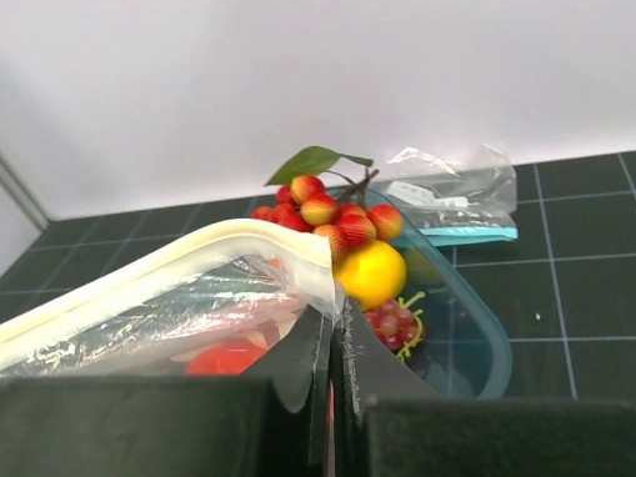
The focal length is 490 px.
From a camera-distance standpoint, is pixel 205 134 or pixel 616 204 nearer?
pixel 616 204

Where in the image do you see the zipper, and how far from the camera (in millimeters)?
(153, 281), 156 millimeters

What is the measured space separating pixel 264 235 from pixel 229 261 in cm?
2.0

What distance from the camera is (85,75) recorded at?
0.754m

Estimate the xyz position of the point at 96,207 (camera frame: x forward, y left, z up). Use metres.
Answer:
(0.926, 0.409, 0.056)

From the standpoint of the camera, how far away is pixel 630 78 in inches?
22.80

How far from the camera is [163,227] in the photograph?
31.96 inches

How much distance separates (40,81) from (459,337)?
0.731 metres

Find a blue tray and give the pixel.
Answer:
(487, 347)

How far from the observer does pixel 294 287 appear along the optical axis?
0.142 metres

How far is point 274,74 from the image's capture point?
684 mm

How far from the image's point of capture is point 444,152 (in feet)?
2.296

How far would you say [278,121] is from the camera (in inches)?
28.76

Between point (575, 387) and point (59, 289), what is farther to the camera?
point (59, 289)

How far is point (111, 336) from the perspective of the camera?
0.163 meters

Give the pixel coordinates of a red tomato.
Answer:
(225, 357)

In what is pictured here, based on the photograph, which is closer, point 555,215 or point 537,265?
point 537,265

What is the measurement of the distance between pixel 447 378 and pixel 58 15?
70.1 cm

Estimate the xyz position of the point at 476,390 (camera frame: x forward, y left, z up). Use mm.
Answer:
(426, -142, -136)

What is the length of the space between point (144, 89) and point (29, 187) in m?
0.371
